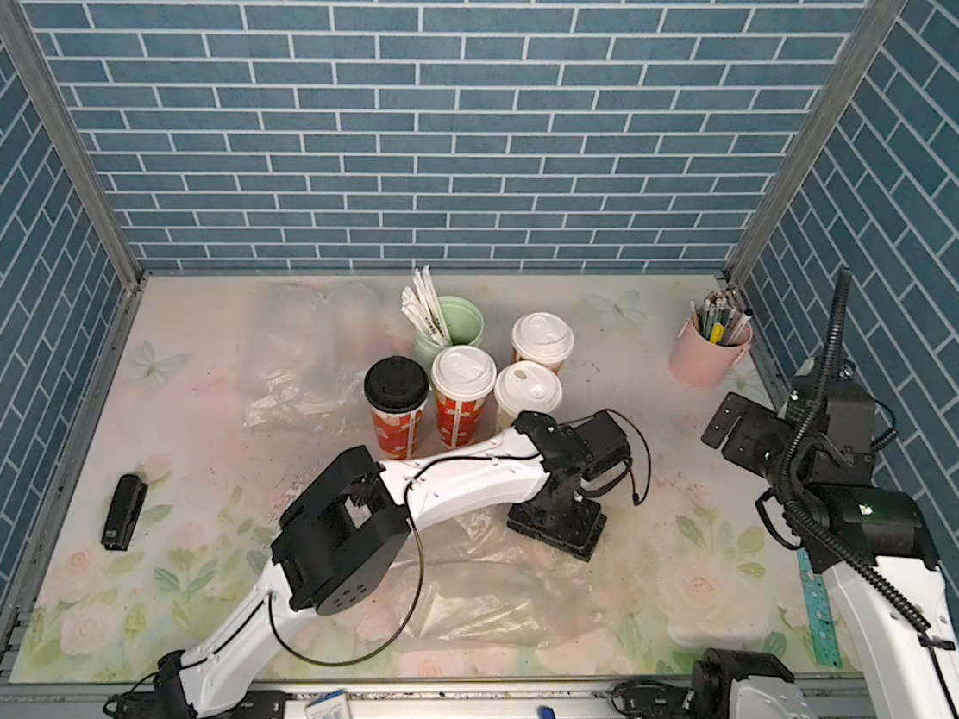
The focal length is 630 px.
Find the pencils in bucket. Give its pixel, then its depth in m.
(724, 318), 0.965 m
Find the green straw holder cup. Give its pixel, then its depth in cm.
(463, 317), 100.5 cm
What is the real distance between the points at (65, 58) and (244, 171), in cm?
30.2
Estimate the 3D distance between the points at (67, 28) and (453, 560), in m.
0.920
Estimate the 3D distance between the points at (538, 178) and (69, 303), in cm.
82.1
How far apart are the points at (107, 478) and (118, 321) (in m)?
0.367
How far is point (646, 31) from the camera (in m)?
0.907
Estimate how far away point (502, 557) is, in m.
0.874
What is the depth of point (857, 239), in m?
0.944
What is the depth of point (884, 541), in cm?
48.5
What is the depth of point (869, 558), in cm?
47.6
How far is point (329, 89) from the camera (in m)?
0.979
